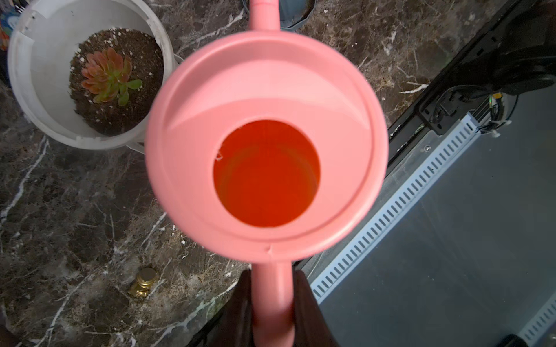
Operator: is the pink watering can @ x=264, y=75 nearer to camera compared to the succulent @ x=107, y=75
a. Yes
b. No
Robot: a
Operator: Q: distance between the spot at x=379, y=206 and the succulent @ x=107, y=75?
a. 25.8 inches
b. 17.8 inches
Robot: b
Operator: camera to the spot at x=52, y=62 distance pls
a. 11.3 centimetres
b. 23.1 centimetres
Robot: b
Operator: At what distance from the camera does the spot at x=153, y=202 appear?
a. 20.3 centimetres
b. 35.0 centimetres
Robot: b
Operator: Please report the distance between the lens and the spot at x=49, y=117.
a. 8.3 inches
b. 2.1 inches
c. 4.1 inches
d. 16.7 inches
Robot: a
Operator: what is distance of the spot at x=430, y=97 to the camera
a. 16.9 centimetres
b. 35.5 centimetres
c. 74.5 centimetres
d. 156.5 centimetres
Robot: b
